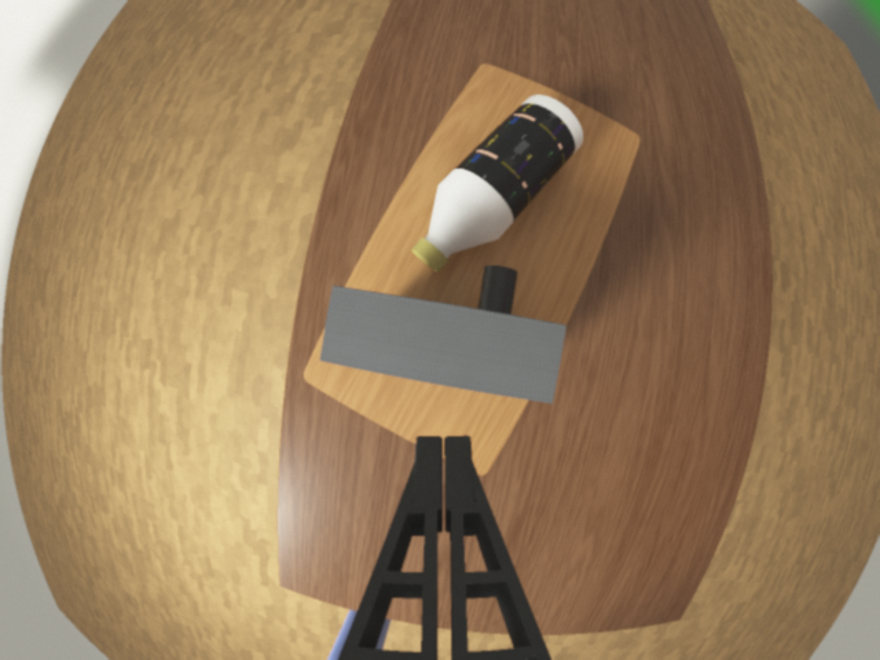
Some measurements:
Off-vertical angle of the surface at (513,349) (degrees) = 90
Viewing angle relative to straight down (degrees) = 4
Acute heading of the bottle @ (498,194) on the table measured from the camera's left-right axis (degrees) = 49
